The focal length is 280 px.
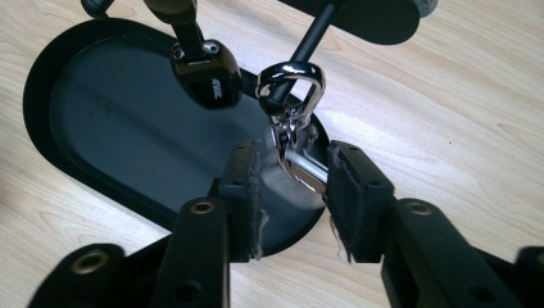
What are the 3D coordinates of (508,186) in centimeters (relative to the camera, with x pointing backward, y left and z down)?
(-26.3, -22.5, 3.1)

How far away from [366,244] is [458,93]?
0.879ft

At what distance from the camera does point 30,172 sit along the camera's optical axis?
273mm

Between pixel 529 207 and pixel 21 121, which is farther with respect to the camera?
pixel 21 121

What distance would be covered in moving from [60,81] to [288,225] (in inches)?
10.58

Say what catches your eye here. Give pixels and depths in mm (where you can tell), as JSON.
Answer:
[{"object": "black fob", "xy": [204, 80], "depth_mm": 167}, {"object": "silver clasp", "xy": [295, 159]}]

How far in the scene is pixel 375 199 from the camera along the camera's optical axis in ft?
0.245

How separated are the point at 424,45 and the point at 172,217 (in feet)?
0.995

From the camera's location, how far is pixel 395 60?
0.282m

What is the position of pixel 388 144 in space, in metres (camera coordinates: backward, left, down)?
(-0.270, -0.113, -0.009)

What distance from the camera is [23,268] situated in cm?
26.1

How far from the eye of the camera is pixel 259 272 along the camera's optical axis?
256 mm

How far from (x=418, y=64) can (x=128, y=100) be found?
0.965 feet

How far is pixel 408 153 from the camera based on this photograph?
269mm

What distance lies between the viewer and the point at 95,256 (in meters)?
0.058

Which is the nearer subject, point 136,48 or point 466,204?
point 466,204

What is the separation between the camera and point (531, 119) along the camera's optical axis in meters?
0.271
